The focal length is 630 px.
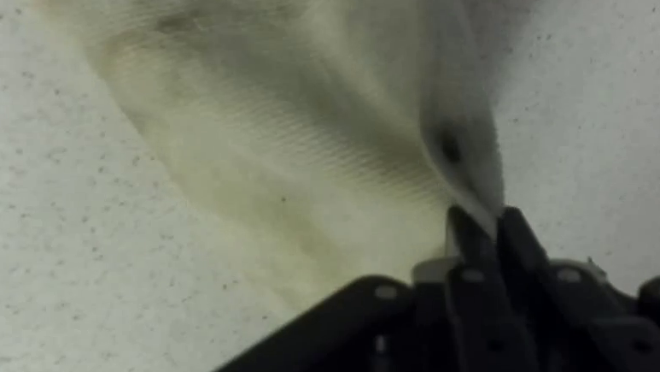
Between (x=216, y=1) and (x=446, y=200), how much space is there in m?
0.104

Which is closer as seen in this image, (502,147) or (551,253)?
(502,147)

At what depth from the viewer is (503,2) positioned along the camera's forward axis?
27.1 cm

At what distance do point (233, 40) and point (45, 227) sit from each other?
0.110m

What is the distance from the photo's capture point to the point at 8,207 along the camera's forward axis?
24.6cm

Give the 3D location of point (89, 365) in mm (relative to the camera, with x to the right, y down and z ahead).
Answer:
(-111, 83, 300)

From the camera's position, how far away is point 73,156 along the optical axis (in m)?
0.243

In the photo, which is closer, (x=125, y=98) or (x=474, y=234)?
(x=474, y=234)

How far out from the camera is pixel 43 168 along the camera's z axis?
24.2 cm

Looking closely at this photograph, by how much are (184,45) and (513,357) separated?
0.540 feet

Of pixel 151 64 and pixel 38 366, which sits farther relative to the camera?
pixel 38 366

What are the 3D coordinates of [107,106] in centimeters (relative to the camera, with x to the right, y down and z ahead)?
(-8.2, -3.0, 23.6)

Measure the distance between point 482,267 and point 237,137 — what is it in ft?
0.380

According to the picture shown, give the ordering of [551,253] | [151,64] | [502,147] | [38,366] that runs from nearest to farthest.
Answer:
[151,64]
[38,366]
[502,147]
[551,253]

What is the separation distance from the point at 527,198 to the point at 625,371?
0.262 m

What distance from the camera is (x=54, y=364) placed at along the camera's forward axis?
29.2 centimetres

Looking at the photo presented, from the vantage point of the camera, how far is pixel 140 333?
11.79 inches

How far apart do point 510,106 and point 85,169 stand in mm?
194

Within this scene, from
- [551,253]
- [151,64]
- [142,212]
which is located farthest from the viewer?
[551,253]

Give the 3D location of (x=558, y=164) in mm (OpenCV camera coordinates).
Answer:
(126, -12, 336)

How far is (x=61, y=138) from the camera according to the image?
0.782ft

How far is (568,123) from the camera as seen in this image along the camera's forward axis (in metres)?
0.323

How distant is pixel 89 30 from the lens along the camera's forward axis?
8.57 inches
